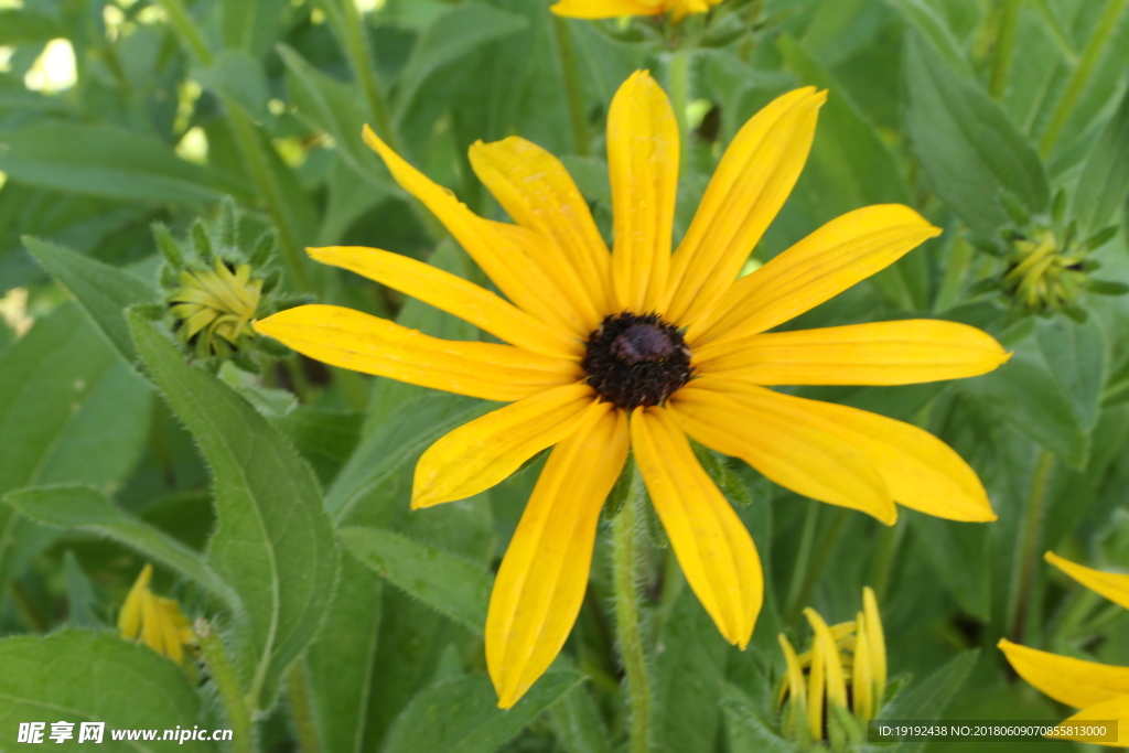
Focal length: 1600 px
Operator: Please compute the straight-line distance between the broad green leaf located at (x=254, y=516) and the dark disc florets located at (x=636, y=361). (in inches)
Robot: 2.3 inches.
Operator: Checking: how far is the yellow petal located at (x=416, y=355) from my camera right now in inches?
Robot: 7.8 inches.
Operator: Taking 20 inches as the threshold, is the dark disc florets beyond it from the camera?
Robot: No.
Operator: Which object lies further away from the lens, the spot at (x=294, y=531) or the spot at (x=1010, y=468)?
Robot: The spot at (x=1010, y=468).
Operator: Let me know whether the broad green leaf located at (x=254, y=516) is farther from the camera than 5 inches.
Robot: Yes.
